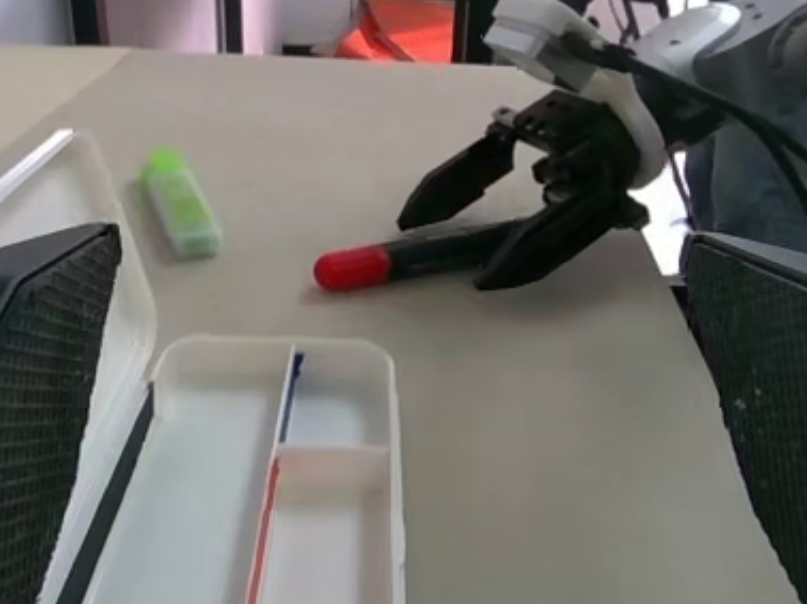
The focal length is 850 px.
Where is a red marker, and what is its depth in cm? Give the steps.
Location: (438, 255)
Endpoints: (314, 276), (499, 242)
Size in the image = √((499 − 314)² + (276 − 242)²) = 188 px
Real size ≈ 8.8 cm
Distance = focal length × real size / size in the image = 850 × 8.8 / 188 = 39.8 cm
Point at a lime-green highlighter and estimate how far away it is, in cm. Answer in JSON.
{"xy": [167, 180], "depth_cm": 44.4}
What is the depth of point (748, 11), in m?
0.387
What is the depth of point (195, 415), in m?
0.290
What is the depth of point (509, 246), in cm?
37.4
